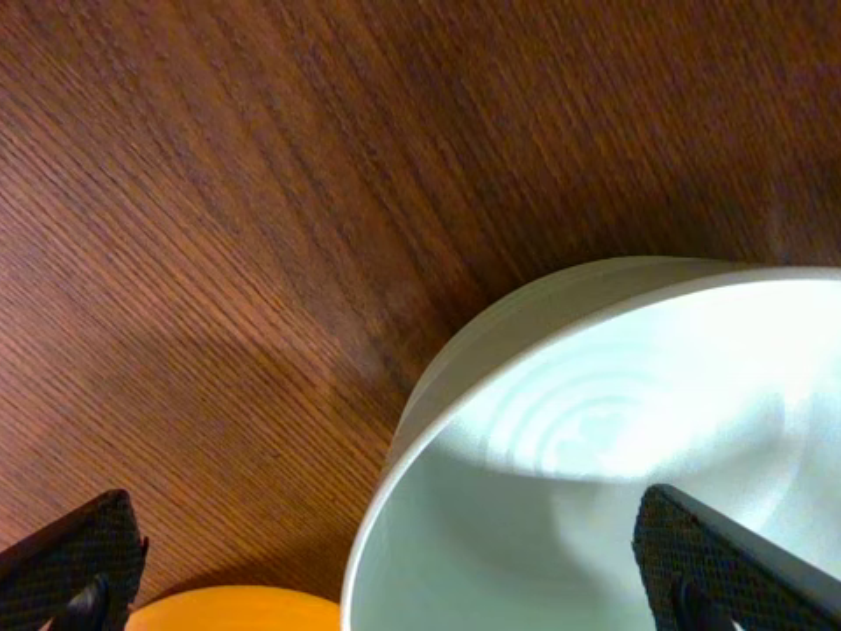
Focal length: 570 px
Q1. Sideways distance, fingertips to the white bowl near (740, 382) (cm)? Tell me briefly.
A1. Best guess: 8.0 centimeters to the right.

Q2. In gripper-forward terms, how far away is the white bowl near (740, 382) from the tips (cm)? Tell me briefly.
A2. Still 3.9 centimeters.

